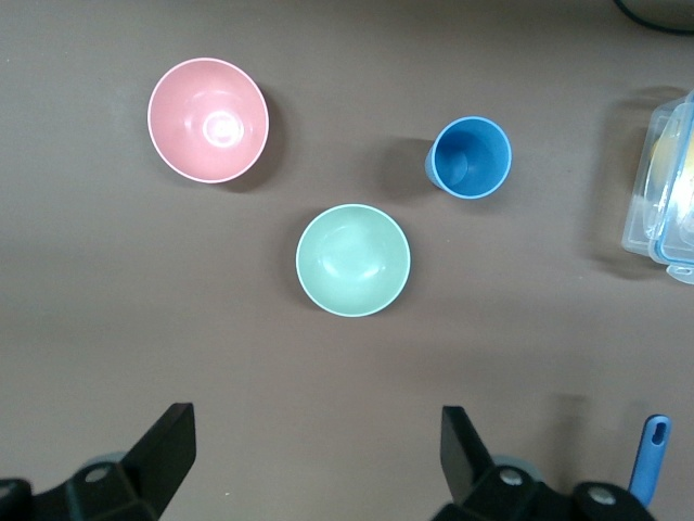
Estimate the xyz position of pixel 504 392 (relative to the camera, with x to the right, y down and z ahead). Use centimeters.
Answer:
(21.7, 18.2, 58.4)

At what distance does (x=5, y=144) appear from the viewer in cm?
52.0

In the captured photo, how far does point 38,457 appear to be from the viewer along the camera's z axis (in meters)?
0.585

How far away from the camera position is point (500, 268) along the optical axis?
0.558 m

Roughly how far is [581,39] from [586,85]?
5.5 cm

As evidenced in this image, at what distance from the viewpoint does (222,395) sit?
1.893 ft

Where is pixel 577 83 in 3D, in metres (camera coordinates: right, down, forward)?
(0.287, -0.225, 0.523)

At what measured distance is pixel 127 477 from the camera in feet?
0.359

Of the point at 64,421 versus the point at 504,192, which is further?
the point at 64,421

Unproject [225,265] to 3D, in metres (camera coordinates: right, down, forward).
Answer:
(-0.163, 0.004, 0.550)

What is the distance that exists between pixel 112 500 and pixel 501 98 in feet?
1.832

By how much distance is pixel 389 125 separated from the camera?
1.729 feet

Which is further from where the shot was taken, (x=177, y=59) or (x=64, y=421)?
(x=64, y=421)

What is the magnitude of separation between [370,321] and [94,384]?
387 millimetres

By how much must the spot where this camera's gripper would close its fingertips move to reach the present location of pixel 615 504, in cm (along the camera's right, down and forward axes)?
(7.0, -0.5, -7.0)

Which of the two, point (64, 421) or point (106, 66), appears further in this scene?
point (64, 421)

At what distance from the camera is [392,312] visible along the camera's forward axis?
0.564m

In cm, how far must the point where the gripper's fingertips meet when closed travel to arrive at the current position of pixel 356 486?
51.3

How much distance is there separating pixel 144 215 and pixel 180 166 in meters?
0.095

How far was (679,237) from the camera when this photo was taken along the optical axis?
49.1cm

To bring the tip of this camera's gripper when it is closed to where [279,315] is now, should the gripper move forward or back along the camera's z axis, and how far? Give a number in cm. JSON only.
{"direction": "forward", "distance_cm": 39.8}

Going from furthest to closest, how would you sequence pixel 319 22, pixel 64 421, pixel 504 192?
pixel 64 421
pixel 504 192
pixel 319 22

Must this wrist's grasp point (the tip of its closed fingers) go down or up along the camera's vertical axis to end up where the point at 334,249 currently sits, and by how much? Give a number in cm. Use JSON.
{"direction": "up", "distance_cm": 7.7}

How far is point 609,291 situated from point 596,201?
12.4cm

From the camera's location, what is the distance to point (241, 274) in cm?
55.2

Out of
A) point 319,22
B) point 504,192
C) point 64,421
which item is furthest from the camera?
point 64,421

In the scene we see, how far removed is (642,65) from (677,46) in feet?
0.151
